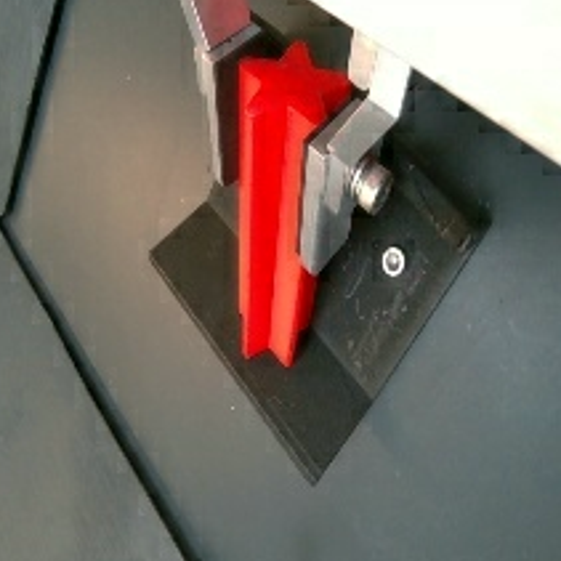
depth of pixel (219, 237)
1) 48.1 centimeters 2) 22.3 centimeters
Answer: 2)
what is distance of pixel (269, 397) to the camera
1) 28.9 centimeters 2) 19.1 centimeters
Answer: 2)
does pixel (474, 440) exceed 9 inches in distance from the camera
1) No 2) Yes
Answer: 1)
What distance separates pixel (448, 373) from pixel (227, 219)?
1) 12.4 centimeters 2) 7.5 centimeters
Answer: 1)
